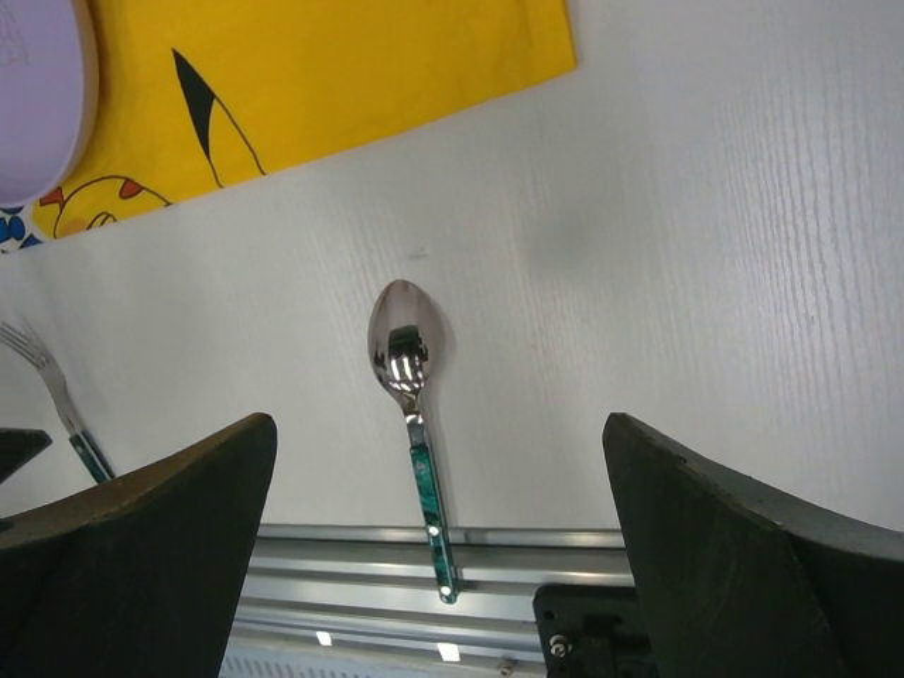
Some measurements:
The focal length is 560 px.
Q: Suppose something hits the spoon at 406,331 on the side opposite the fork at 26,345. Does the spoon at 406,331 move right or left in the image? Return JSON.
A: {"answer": "left"}
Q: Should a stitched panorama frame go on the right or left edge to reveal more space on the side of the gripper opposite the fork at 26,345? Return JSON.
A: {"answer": "right"}
